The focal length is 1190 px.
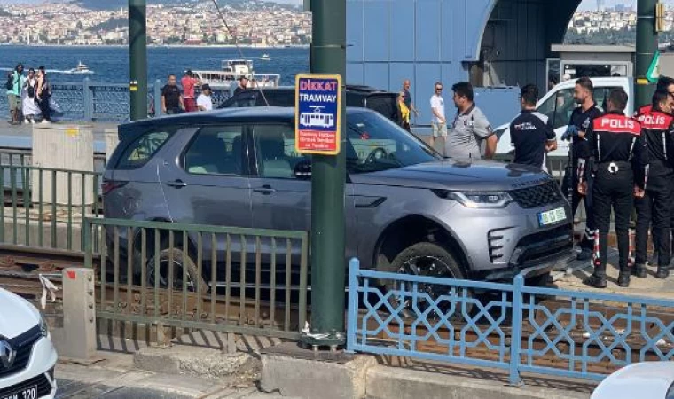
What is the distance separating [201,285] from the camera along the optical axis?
9516 mm

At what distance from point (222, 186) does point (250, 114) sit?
2.50 ft

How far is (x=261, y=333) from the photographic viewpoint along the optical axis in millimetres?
8758

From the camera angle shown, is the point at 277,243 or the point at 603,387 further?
the point at 277,243

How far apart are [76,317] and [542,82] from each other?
89.0 feet

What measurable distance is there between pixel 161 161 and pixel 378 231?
2.33 meters

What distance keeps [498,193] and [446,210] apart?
0.46m

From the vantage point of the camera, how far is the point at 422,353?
26.6 feet

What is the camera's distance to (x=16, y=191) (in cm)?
1469

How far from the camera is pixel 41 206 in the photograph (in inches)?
534

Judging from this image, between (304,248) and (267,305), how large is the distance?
86 cm

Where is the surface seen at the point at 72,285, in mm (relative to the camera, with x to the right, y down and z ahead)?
(-2053, 664, 9250)

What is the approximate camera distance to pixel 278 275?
10266 mm

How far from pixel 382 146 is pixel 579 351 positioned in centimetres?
288

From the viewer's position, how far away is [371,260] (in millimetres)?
9773

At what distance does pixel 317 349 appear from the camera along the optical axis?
27.8 ft

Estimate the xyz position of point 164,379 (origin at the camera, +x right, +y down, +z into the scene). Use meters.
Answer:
(-1.27, 1.33, 8.78)

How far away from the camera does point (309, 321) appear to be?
345 inches

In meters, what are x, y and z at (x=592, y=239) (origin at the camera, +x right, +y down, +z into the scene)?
(2.47, 0.39, 11.52)

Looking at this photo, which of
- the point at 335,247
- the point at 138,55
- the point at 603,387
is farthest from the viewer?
the point at 138,55

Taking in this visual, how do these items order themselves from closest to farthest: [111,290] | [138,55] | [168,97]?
[111,290], [138,55], [168,97]

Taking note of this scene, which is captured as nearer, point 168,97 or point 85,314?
point 85,314

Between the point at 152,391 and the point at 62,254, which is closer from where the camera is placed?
the point at 152,391
